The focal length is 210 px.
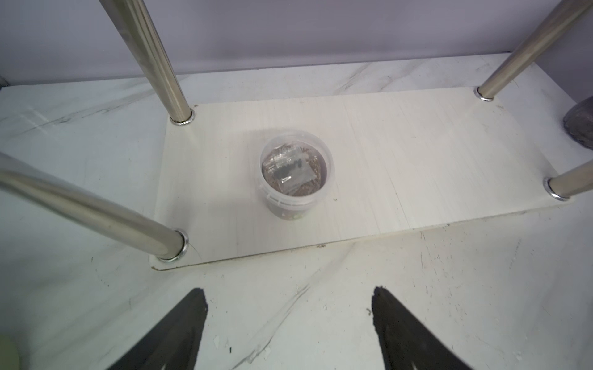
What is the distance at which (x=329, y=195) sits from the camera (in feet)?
0.784

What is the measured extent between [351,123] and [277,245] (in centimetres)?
18.4

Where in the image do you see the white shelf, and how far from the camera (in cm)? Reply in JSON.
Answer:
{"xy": [417, 160], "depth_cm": 26.9}

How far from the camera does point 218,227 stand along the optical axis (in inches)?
8.41

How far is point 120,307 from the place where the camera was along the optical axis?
23.2cm

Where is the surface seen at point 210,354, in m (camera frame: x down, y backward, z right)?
(0.170, -0.220, -0.085)

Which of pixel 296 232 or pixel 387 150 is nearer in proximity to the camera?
pixel 296 232

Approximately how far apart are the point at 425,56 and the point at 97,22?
67.5 cm

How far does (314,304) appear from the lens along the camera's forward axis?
246mm

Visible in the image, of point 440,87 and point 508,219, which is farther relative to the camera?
point 440,87

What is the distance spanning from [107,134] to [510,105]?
29.66 inches

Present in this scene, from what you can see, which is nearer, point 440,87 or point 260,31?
point 260,31

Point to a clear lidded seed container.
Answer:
(293, 179)

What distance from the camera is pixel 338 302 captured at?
0.816 ft

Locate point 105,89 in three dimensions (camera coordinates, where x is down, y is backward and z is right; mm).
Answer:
(-155, -371, -332)

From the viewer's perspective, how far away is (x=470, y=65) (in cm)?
47.9

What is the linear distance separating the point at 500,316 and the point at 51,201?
41.6 cm

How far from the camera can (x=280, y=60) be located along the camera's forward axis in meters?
0.456

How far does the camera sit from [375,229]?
22.4cm
